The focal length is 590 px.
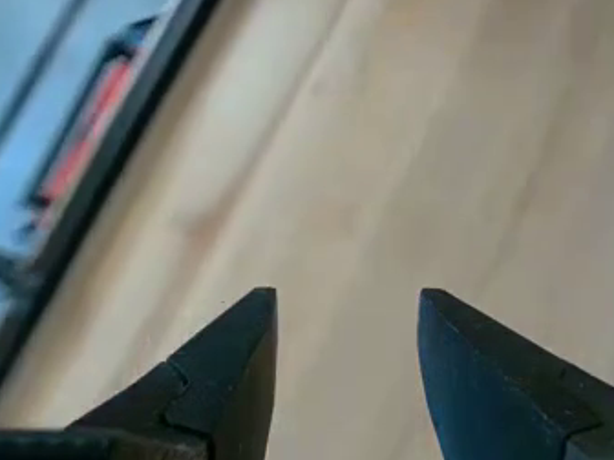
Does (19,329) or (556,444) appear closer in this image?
(556,444)

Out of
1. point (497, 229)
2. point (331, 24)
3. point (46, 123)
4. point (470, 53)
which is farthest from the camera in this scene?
point (46, 123)

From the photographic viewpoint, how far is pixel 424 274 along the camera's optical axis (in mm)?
321

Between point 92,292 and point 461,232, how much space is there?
246 mm

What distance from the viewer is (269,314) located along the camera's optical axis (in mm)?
93

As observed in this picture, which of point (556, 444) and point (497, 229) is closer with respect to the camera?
point (556, 444)

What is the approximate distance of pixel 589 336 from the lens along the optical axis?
28.4 cm

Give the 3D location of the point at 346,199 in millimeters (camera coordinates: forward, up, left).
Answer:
(350, 18, -23)

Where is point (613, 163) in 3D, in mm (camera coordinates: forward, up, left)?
(300, 34, -156)

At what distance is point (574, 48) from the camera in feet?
1.060

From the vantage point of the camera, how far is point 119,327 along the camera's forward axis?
0.385 metres

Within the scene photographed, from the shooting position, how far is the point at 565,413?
2.50 inches

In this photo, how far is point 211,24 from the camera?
425 millimetres

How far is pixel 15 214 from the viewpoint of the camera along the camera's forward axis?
1686 millimetres

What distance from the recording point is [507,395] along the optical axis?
72 mm

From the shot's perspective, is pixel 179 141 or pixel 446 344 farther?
pixel 179 141

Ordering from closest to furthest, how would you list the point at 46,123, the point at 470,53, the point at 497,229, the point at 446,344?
the point at 446,344, the point at 497,229, the point at 470,53, the point at 46,123

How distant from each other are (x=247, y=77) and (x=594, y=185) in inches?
8.94

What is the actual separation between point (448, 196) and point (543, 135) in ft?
0.195

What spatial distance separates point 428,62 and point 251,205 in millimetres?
139

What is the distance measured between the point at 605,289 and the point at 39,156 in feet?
5.632

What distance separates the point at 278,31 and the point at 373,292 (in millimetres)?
194

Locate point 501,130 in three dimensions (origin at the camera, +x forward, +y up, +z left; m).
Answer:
(0.326, 0.055, -0.107)
